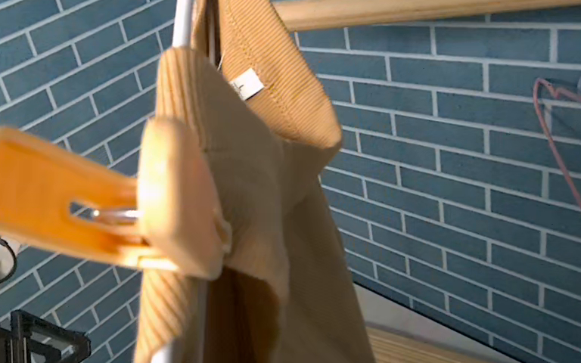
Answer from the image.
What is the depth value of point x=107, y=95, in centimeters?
78.6

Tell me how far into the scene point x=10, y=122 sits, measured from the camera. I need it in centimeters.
66.9

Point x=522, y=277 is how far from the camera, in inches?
31.8

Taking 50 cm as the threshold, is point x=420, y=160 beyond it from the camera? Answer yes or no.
yes

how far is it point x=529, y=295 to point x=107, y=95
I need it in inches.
25.8

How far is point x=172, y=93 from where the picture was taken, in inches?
3.9

